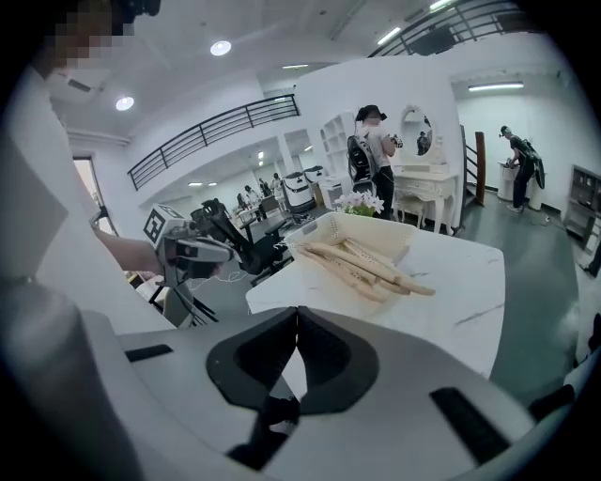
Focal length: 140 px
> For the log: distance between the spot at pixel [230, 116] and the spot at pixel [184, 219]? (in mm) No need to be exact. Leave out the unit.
4982
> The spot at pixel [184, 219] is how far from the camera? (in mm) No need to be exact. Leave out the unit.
255
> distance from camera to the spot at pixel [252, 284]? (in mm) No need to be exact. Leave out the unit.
1700
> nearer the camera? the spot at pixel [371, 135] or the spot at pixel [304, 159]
spot at pixel [371, 135]
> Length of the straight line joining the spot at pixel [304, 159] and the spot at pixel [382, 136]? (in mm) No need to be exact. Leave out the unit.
3904
